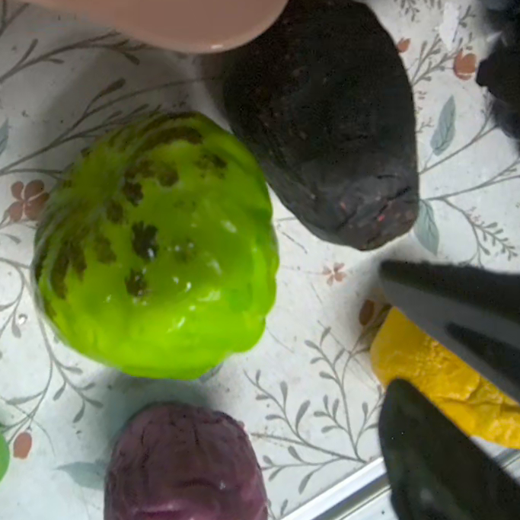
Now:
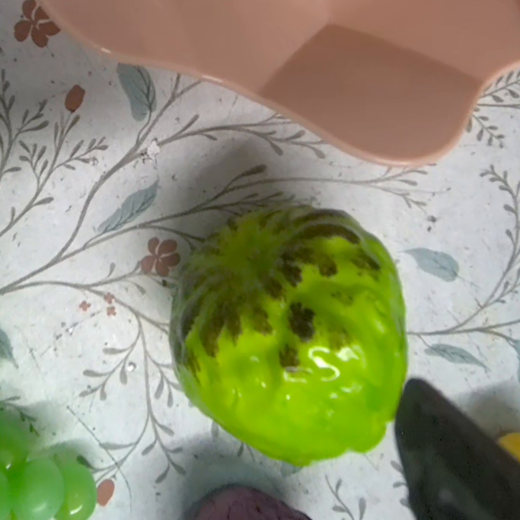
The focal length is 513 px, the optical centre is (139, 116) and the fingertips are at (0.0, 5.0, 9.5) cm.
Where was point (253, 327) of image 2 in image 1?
[97, 259]
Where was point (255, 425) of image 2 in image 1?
[121, 355]
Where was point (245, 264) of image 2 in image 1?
[95, 191]
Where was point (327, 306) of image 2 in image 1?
[170, 218]
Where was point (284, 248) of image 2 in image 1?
[127, 166]
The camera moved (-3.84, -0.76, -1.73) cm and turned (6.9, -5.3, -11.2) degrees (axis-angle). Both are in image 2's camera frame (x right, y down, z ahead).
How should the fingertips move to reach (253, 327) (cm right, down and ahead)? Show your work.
Match in image 1: (97, 259)
Lens distortion: small
With the camera's turn undone = (97, 259) rotated by (-6.9, 5.3, 11.2) degrees = (109, 320)
Shift in x = 109 − 253 = -144 px
Pixels from centre = 109 − 139 = -30 px
Depth = (focal length × move right − pixels from centre × move ahead) ÷ shift = (513 × (-3.84) − (-30) × (-1.73)) ÷ (-144) = (-1969.92 − 51.9) ÷ (-144) = -2021.82 ÷ (-144) = 14.0 cm
Right of the camera ≈ 3.1 cm
Down from the camera ≈ 5.4 cm
Offset = (right, down, depth) − fingertips = (3.1, 5.4, 14.0) − (0.0, 5.0, 9.5) = (3.1, 0.4, 4.5) cm
Between the fingers? no
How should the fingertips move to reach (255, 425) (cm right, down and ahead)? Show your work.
Match in image 1: (121, 355)
Lens distortion: small
With the camera's turn undone = (121, 355) rotated by (-6.9, 5.3, 11.2) degrees = (113, 430)
Shift in x = 113 − 255 = -142 px
Pixels from centre = 113 − 139 = -26 px
Depth = (focal length × move right − pixels from centre × move ahead) ÷ shift = (513 × (-3.84) − (-26) × (-1.73)) ÷ (-142) = (-1969.92 − 44.98) ÷ (-142) = -2014.9 ÷ (-142) = 14.2 cm
Right of the camera ≈ 3.2 cm
Down from the camera ≈ 8.0 cm
Offset = (right, down, depth) − fingertips = (3.2, 8.0, 14.2) − (0.0, 5.0, 9.5) = (3.2, 3.0, 4.7) cm
Between the fingers? no
